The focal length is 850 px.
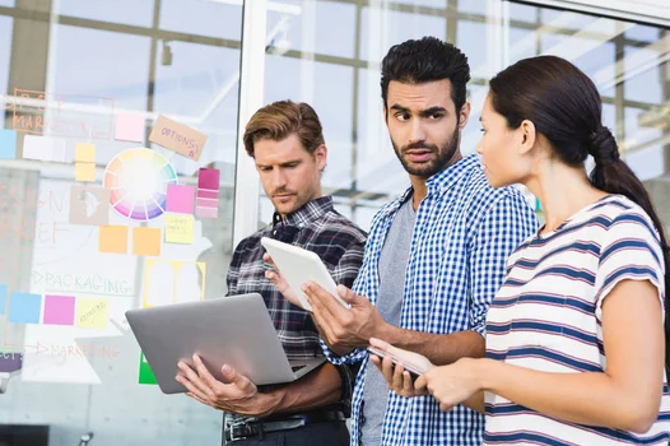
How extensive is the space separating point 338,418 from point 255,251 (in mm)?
495

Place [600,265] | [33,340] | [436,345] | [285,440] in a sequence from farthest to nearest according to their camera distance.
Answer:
1. [33,340]
2. [285,440]
3. [436,345]
4. [600,265]

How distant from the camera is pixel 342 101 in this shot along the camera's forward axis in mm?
2957

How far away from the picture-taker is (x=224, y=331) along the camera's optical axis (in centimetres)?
178

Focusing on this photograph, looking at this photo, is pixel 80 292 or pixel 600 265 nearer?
pixel 600 265

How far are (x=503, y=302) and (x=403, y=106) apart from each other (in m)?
0.60

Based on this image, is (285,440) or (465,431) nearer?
(465,431)

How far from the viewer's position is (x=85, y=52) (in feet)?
8.76

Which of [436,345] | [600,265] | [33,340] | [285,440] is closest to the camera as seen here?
[600,265]

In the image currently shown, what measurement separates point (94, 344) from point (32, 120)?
706 millimetres

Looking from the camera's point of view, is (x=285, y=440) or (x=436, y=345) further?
(x=285, y=440)

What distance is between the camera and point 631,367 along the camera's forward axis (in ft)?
3.79

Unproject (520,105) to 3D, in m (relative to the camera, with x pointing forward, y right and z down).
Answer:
(1.40, 0.30, -0.19)

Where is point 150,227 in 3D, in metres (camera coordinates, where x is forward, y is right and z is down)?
(2.63, -0.57, 0.01)

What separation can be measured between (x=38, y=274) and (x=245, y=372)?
949 millimetres

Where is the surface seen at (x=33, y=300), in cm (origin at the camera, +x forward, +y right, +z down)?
(249, -88, 23)

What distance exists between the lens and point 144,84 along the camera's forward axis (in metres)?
2.71

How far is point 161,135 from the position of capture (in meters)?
2.69

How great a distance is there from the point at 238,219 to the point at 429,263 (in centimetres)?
117

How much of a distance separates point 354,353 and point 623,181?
0.76 meters

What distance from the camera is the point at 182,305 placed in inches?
68.4

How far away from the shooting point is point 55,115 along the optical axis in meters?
2.60

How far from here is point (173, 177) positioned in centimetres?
268
